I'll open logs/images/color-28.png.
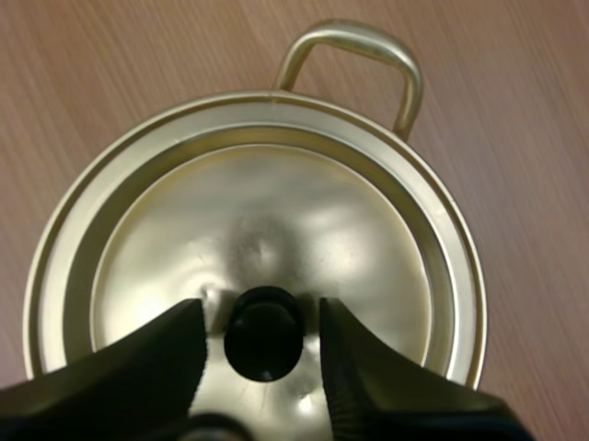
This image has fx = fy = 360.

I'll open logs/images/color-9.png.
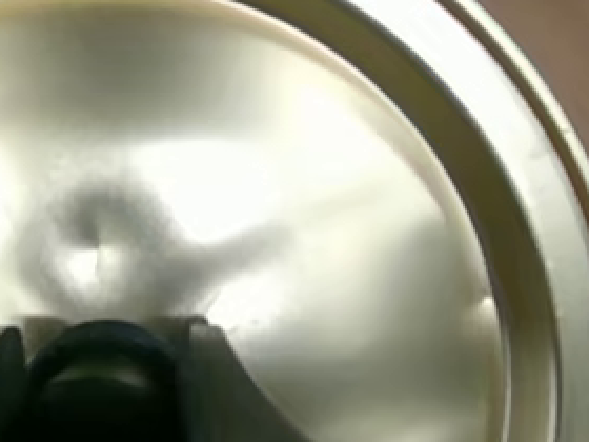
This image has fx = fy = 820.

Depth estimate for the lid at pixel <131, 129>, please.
Approximately 5.8 inches.
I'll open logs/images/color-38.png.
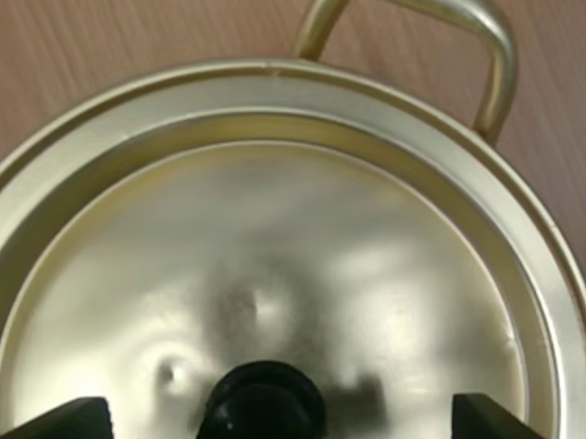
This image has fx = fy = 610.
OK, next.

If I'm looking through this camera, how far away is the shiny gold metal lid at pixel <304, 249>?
Estimated at 6.0 inches.
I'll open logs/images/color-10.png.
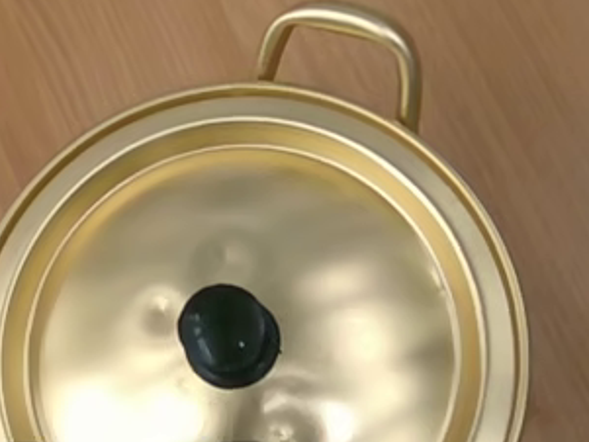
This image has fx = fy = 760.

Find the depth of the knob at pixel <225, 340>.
7.9 inches, roughly.
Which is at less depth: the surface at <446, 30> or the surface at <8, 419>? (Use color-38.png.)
Looks like the surface at <8, 419>.
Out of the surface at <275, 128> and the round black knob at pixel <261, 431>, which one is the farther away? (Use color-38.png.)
The surface at <275, 128> is farther.
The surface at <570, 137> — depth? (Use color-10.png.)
Estimated at 12.4 inches.
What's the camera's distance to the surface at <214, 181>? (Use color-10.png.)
The depth is 9.7 inches.
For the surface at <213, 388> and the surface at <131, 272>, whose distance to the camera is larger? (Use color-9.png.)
I think the surface at <131, 272>.
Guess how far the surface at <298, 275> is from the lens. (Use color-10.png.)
The surface at <298, 275> sits about 9.1 inches away.
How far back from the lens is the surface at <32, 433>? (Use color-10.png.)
Depth: 8.9 inches.
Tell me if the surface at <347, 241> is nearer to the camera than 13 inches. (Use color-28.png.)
Yes
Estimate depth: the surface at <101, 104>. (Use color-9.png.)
The camera is 5.7 inches from the surface at <101, 104>.
